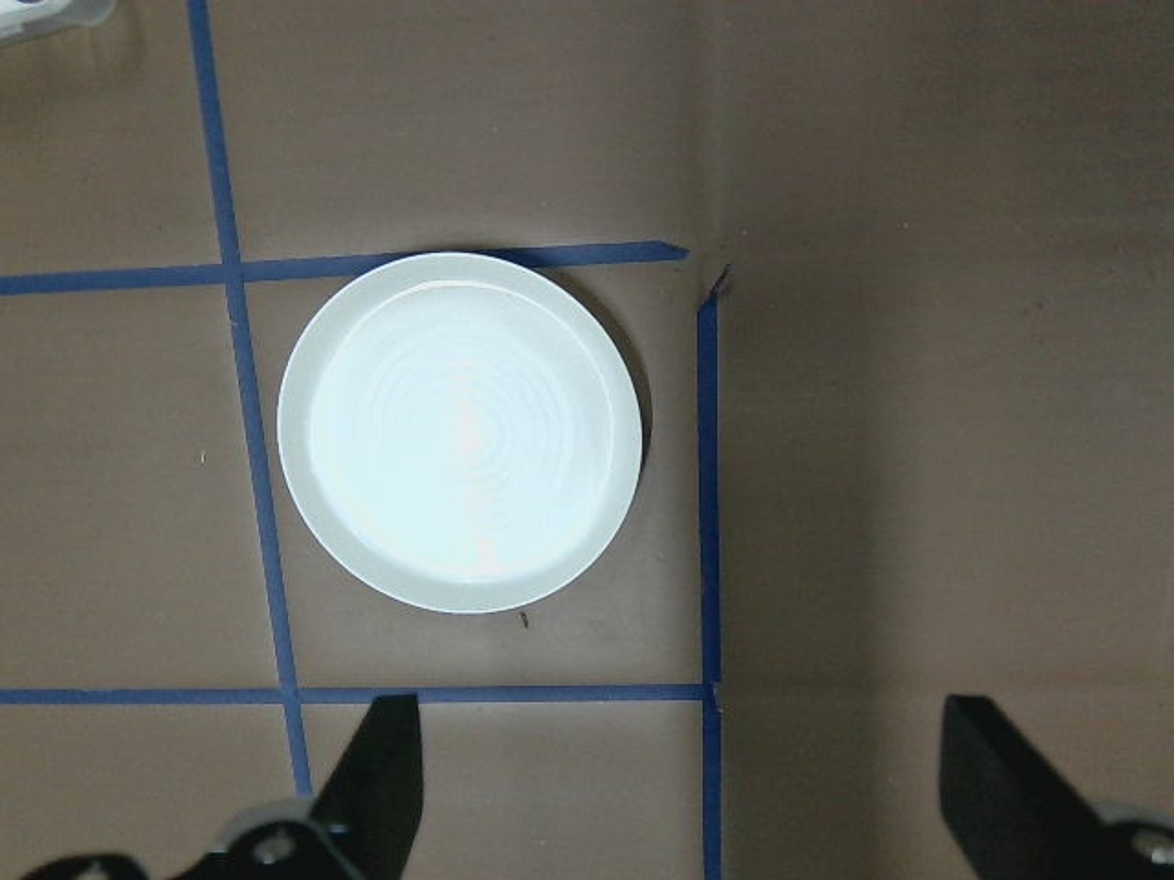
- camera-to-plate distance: 43.5 cm
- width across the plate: 18.4 cm
